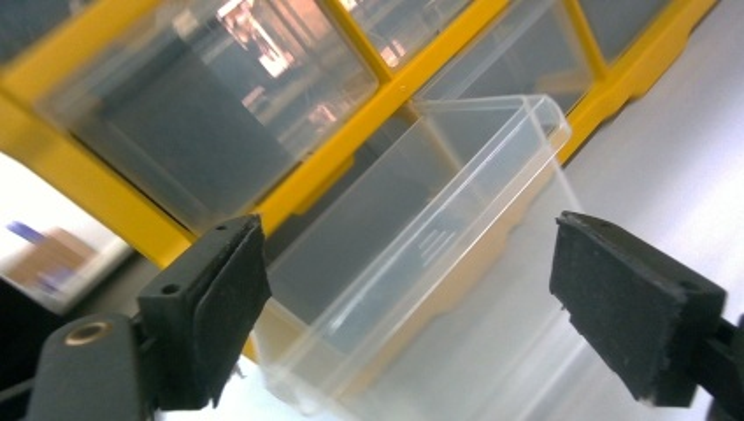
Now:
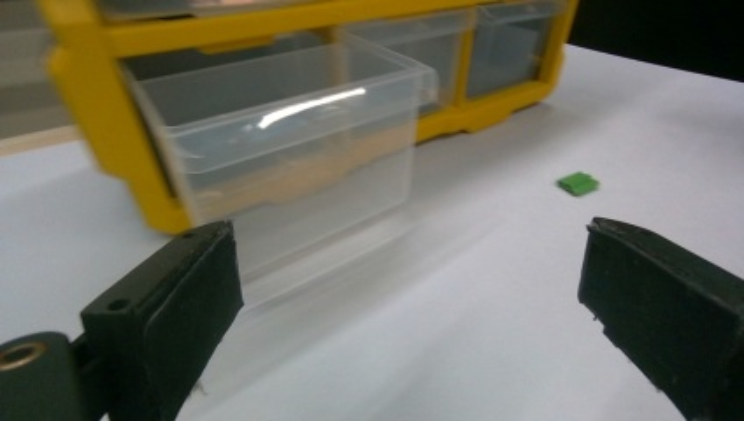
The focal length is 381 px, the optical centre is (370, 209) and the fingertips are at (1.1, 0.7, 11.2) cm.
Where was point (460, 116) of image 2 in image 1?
[615, 87]
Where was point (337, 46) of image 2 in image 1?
[423, 120]
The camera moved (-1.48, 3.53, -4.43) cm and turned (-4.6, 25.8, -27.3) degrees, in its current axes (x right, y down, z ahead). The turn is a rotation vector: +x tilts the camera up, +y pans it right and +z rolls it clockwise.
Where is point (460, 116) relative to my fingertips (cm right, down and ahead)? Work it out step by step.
Same point in image 1: (615, 87)
Lens distortion: small
Corrected for the turn = (615, 87) rotated by (4.6, -25.8, 27.3) degrees = (452, 149)
Disparity in y = 149 − 116 = 33 px
Pixels from centre = 149 − 209 = -60 px
Depth = (focal length × move down − pixels from centre × move ahead) ÷ disparity = (381 × 3.53 − (-60) × (-4.43)) ÷ 33 = (1344.93 − 265.8) ÷ 33 = 1079.13 ÷ 33 = 32.7 cm
Right of the camera = (x − centre x) × depth ÷ focal length = (460 − 370) × 32.7 ÷ 381 = 7.7 cm
Down from the camera = (y − centre y) × depth ÷ focal length = (116 − 209) × 32.7 ÷ 381 = -8.0 cm
From the fingertips = (right, down, depth) − fingertips = (7.7, -8.0, 32.7) − (1.1, 0.7, 11.2) = (6.6, -8.7, 21.5) cm
Between the fingers? no
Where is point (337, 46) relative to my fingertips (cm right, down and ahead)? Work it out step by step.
Same point in image 1: (423, 120)
Lens distortion: small
Corrected for the turn = (423, 120) rotated by (4.6, -25.8, 27.3) degrees = (298, 80)
Disparity in x = 298 − 337 = -39 px
Pixels from centre = 298 − 370 = -72 px
Depth = (focal length × move right − pixels from centre × move ahead) ÷ disparity = (381 × (-1.48) − (-72) × (-4.43)) ÷ (-39) = (-563.88 − 318.96) ÷ (-39) = -882.84 ÷ (-39) = 22.6 cm
Right of the camera = (x − centre x) × depth ÷ focal length = (337 − 370) × 22.6 ÷ 381 = -2.0 cm
Down from the camera = (y − centre y) × depth ÷ focal length = (46 − 209) × 22.6 ÷ 381 = -9.7 cm
From the fingertips = (right, down, depth) − fingertips = (-2.0, -9.7, 22.6) − (1.1, 0.7, 11.2) = (-3.1, -10.4, 11.4) cm
Between the fingers? no
